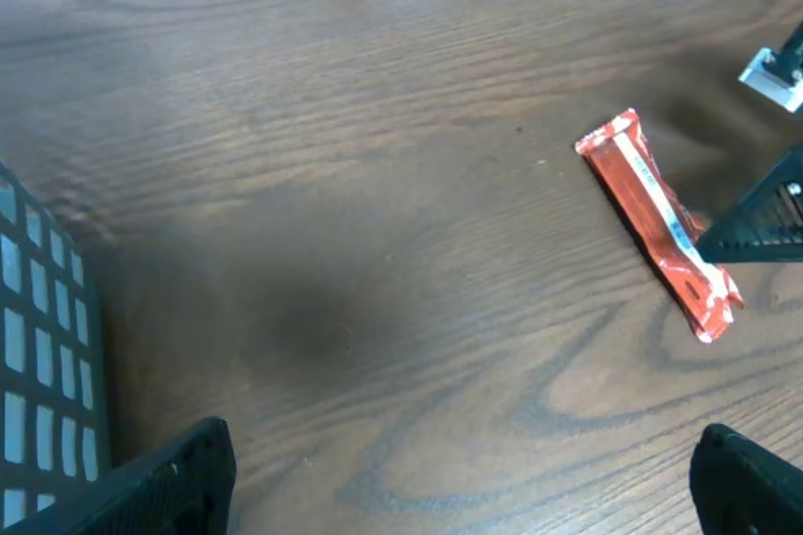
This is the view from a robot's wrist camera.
Lateral shift needed to align the end effector with the grey basket at (25, 436) (cm)? A rough figure will do. Spell it out. Seventeen centimetres to the left.
Sideways adjustment for the red snack packet at (616, 150) (cm)? A rough figure will do. Spell it out. Eleven centimetres to the right.
Along the approach axis only, how far from the fingertips to the red snack packet at (616, 150) (cm)? A rough figure will do. Spell it out. Thirty-three centimetres.
